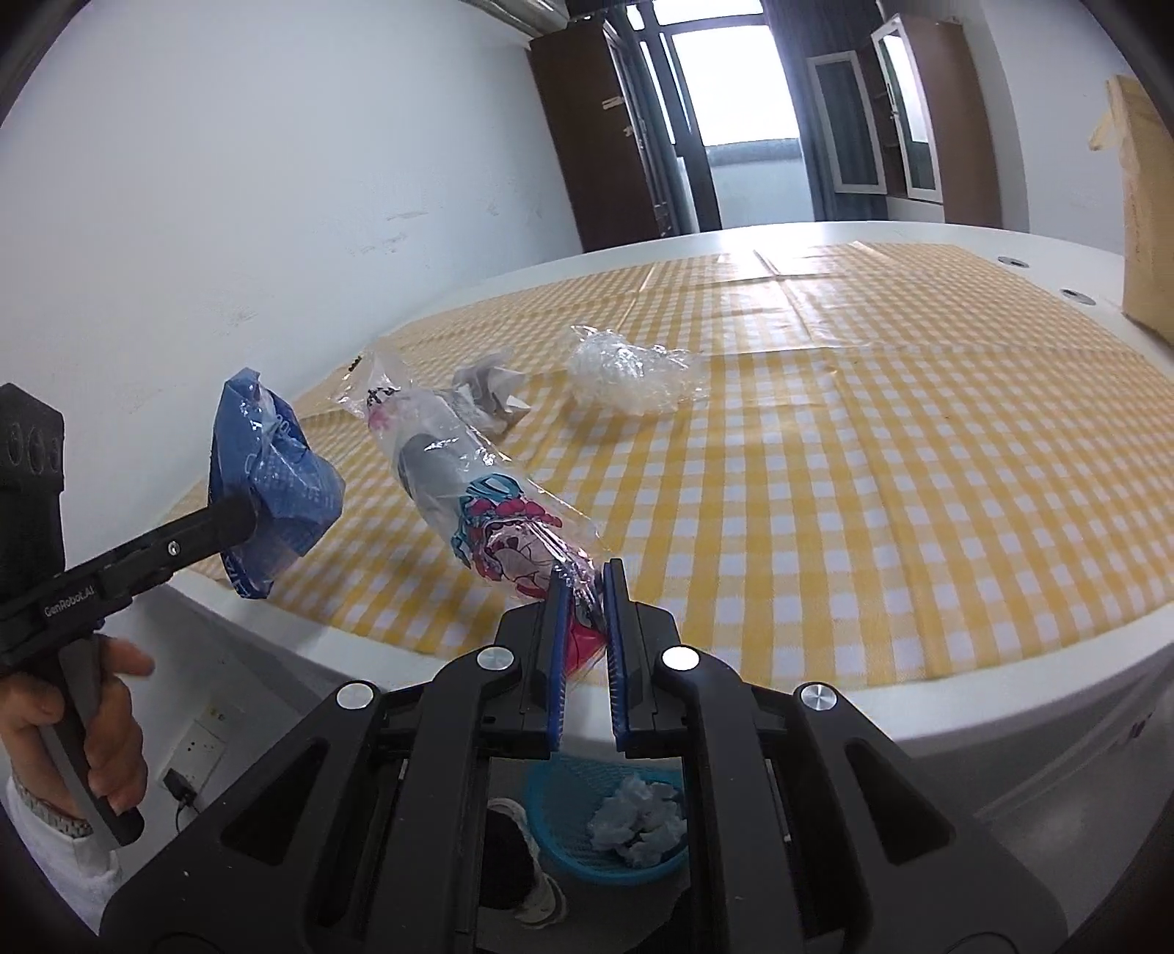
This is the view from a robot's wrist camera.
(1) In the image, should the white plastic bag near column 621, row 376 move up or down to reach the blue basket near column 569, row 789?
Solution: Down
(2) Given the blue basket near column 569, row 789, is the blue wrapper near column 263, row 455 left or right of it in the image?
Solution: Left
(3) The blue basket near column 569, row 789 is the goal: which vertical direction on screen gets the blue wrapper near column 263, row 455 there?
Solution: Down
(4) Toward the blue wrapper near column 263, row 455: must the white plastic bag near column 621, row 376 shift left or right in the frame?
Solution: Left
